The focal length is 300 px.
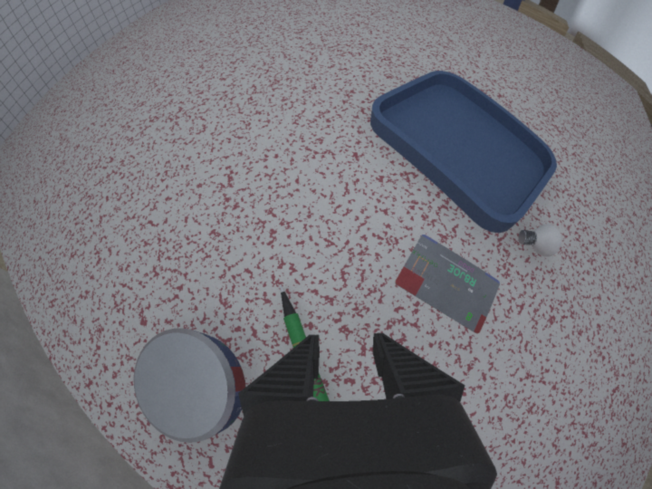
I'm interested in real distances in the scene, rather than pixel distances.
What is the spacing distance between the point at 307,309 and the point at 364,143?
17.8 cm

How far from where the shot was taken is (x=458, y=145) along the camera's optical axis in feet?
0.956

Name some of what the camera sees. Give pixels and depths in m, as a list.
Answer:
- can (188,385): 0.172 m
- bulb (541,239): 0.222 m
- card (448,283): 0.233 m
- tray (465,147): 0.291 m

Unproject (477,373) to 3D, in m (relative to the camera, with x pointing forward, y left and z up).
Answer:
(0.203, -0.123, -0.105)

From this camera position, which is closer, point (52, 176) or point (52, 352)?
point (52, 352)

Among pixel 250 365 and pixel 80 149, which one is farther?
pixel 80 149

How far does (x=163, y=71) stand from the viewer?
377 mm

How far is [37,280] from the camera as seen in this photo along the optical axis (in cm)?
23.8

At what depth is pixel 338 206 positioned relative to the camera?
0.868 feet

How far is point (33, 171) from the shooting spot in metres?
0.312

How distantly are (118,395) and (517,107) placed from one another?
58.3 centimetres

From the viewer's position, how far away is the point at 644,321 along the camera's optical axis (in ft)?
0.665

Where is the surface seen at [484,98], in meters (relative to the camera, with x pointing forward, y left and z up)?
(0.305, -0.200, 0.185)

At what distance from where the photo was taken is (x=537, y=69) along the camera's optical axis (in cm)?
38.4

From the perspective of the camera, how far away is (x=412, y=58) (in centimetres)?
36.7

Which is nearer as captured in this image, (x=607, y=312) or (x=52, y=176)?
(x=607, y=312)

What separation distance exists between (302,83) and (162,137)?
7.45 inches

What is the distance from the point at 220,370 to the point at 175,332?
4.4 cm
